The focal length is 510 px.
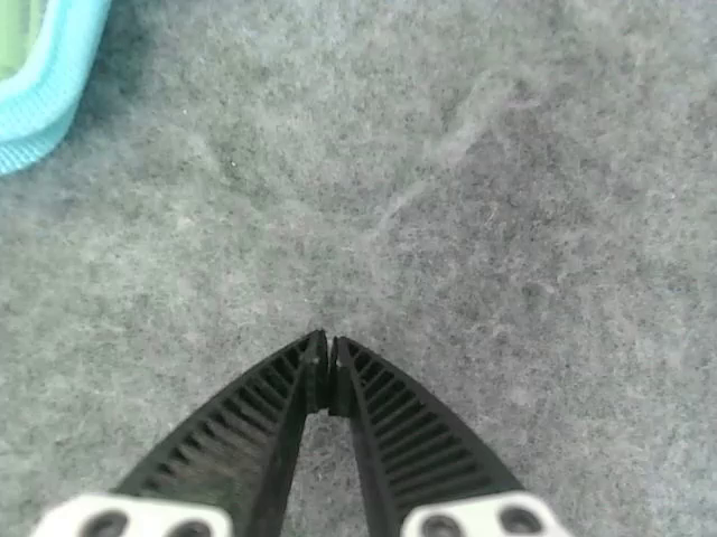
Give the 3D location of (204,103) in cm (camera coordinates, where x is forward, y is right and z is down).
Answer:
(14.3, -4.2, -4.5)

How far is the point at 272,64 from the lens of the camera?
147mm

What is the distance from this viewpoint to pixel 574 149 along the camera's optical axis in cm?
15.7

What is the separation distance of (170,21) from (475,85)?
0.295 feet

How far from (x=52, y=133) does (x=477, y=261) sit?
0.121 metres

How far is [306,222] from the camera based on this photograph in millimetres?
145

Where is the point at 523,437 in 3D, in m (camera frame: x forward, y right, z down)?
(0.148, 0.050, 0.051)

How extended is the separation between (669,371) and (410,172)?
0.100 metres

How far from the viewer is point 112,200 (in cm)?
13.9

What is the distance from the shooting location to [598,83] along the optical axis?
0.522 ft

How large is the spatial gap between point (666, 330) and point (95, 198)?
171 millimetres

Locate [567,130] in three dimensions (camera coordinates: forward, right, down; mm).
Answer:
(157, 66, -41)

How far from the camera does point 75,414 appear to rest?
0.134 metres

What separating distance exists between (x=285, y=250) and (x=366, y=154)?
1.44 inches

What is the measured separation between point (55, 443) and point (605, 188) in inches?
6.77

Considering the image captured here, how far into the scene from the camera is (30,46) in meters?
0.133

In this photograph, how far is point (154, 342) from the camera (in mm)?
138

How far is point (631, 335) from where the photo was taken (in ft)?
0.508
